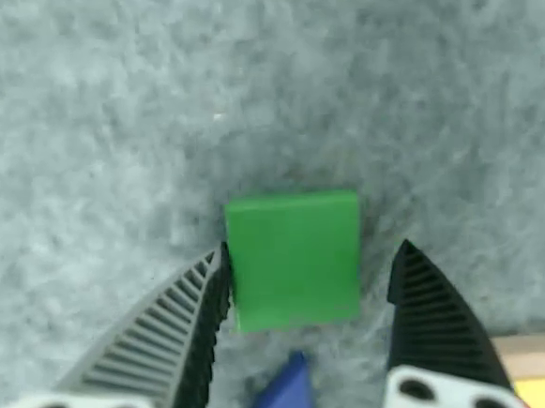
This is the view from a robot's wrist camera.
the green square near column 294, row 261 z distance from camera: 110 mm
range the surface at column 273, row 168 to the green square near column 294, row 261: 25 mm
sensor-to-surface at column 93, row 325 distance: 122 mm
range to the surface at column 273, row 168: 114 mm
the surface at column 62, row 253 to the surface at column 243, row 232 straight line: 51 mm
the surface at column 37, row 238 distance from viewpoint: 113 mm
